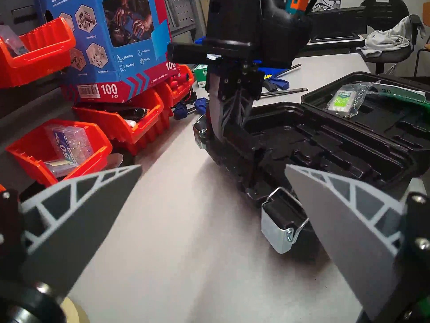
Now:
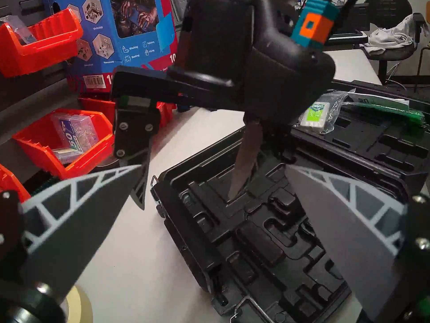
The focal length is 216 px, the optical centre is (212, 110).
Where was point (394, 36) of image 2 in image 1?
[390, 38]
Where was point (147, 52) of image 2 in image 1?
[142, 61]
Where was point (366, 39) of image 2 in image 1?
[363, 42]
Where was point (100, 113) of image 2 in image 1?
[94, 125]
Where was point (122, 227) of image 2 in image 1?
[119, 242]
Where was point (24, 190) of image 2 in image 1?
hidden
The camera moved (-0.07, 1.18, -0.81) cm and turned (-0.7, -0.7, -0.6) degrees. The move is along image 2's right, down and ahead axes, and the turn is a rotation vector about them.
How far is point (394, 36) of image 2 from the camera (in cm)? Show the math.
Same point in image 1: (390, 38)
Lens distortion: too large to triangulate
Estimated depth ≈ 144.1 cm
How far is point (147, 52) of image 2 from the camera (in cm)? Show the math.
Same point in image 1: (142, 61)
Lens distortion: small
Corrected for the turn = (142, 61) rotated by (0.7, 0.7, 0.6) degrees = (145, 58)
Disparity in y = 58 - 52 = 6 px, too small to triangulate
Estimated depth ≈ 39.7 cm
